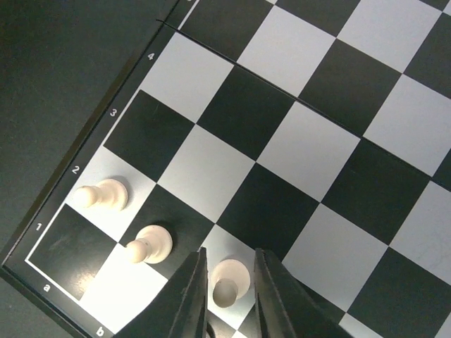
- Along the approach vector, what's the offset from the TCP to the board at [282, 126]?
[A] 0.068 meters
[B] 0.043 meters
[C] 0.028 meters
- B
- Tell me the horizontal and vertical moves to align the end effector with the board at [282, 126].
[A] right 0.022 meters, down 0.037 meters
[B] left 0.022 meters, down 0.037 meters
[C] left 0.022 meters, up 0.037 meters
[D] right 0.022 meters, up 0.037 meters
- D
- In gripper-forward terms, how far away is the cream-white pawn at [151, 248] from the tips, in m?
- 0.010 meters
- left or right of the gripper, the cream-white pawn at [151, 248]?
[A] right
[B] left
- B
